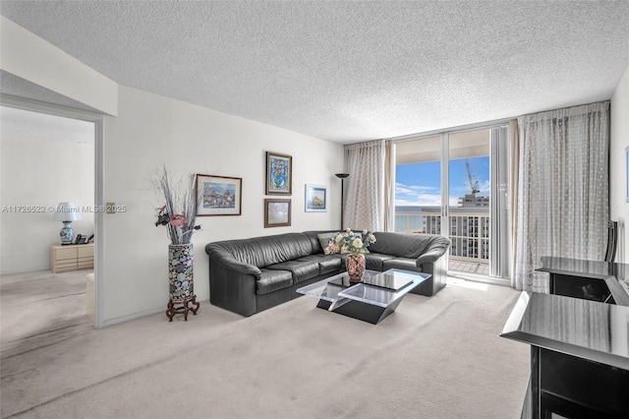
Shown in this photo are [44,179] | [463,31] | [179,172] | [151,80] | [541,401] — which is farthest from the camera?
[44,179]

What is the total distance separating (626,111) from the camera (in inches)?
109

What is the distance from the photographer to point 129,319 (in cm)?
326

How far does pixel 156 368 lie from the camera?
7.49 feet

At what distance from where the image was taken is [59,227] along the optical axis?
5906mm

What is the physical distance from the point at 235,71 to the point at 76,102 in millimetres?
1506

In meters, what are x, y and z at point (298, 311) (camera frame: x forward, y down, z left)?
(3.50, 1.23, 0.20)

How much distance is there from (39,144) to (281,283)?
19.0 feet

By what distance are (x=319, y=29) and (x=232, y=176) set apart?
261cm

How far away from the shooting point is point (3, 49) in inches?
79.0

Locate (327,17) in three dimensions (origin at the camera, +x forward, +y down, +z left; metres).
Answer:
(2.03, -1.35, -0.09)

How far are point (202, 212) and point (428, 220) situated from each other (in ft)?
14.6

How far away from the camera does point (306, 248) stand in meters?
5.03

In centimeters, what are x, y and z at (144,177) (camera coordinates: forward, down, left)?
(340, -38, 199)

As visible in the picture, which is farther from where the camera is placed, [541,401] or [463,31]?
[463,31]

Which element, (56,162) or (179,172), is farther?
(56,162)

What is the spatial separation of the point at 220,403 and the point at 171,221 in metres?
1.98

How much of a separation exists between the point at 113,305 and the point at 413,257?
4251 millimetres

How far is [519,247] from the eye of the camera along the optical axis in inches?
169

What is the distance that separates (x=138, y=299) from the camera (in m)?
3.35

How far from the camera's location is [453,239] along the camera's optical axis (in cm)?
579

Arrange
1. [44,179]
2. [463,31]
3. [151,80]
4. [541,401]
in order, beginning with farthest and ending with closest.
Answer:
[44,179] > [151,80] > [463,31] > [541,401]

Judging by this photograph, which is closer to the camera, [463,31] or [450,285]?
[463,31]
